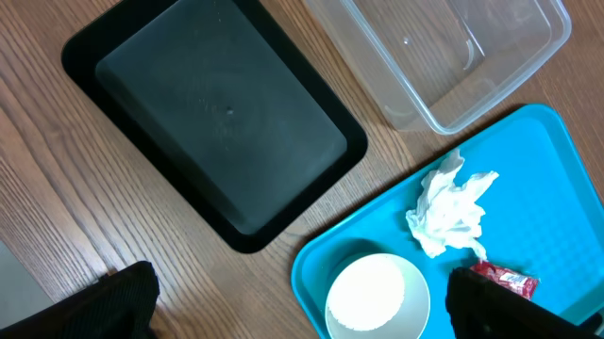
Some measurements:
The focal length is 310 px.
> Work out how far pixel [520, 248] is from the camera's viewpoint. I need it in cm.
41.1 cm
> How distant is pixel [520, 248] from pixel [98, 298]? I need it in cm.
48.8 cm
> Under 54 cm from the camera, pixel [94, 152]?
Yes
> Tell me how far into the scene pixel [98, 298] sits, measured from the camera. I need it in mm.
69 mm
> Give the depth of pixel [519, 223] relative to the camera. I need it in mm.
409 mm
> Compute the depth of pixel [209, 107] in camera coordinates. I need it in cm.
34.0 cm
